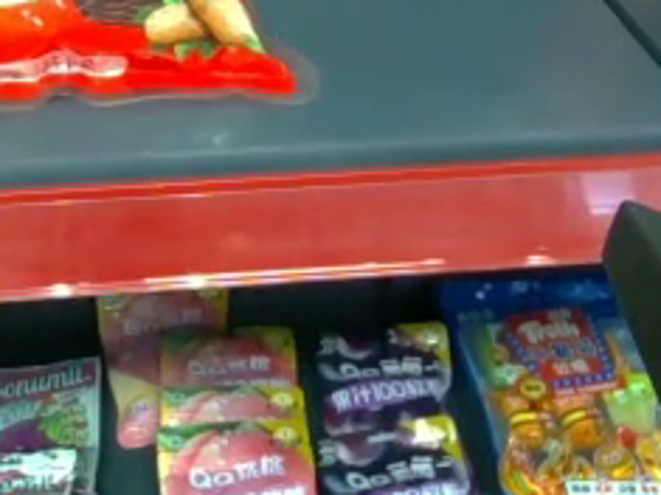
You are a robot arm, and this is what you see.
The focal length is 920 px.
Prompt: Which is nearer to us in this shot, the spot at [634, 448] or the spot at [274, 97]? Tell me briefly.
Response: The spot at [274, 97], by the look of it.

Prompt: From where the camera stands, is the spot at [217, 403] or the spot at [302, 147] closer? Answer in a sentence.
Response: The spot at [302, 147] is the nearer one.

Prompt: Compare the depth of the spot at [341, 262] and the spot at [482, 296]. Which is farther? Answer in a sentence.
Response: I think the spot at [482, 296].

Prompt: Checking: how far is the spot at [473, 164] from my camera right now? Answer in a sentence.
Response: I'd estimate 0.346 m.

